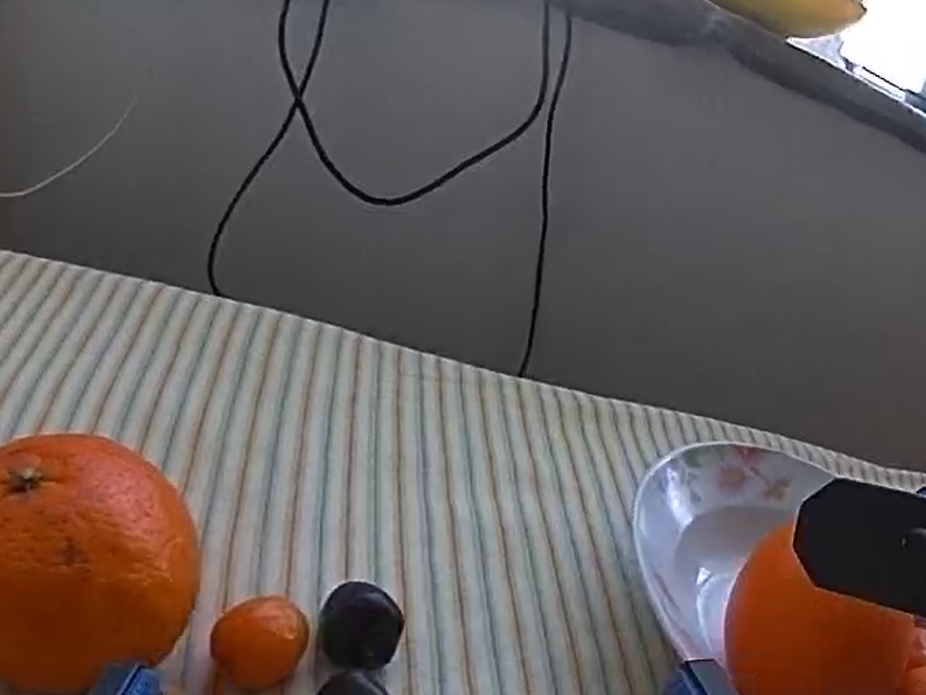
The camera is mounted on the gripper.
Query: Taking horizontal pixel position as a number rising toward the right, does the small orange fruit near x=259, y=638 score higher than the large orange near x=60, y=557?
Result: yes
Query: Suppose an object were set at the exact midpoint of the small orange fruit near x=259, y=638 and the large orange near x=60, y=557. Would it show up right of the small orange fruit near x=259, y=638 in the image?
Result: no
